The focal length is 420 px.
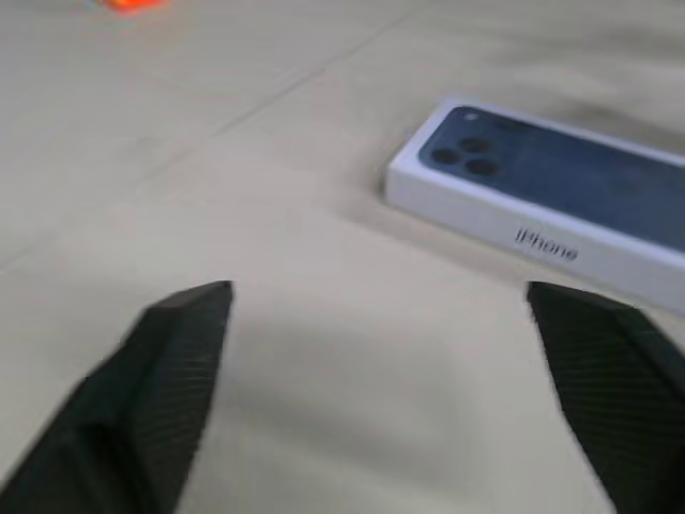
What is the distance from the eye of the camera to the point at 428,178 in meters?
0.213

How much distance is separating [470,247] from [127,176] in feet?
0.646

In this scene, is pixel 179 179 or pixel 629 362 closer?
pixel 629 362

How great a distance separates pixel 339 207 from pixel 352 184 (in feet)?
0.067

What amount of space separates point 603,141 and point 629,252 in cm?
8.6

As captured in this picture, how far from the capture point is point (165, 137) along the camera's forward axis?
0.270m

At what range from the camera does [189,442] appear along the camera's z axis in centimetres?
7.4

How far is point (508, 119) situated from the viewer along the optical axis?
0.814 ft

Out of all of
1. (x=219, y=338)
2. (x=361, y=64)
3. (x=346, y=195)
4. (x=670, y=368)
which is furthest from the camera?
(x=361, y=64)

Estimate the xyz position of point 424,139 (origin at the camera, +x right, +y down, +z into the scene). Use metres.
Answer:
(0.046, -0.067, 0.235)

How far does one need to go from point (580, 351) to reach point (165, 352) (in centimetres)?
7.5

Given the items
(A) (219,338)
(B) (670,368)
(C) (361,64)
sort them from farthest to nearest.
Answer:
1. (C) (361,64)
2. (A) (219,338)
3. (B) (670,368)

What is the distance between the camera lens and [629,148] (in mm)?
233

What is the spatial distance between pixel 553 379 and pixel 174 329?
0.253ft

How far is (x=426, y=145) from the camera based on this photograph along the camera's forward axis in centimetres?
23.1

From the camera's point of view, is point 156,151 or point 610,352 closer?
point 610,352

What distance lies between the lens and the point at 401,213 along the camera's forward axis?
22.7cm

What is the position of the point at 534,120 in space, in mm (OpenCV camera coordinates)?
(114, -83, 248)

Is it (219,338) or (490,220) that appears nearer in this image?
(219,338)

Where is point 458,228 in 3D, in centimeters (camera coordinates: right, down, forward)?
(6.0, -1.6, 21.8)

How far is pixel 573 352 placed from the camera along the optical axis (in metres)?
0.083

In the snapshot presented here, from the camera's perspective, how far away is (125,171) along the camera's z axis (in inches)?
9.71
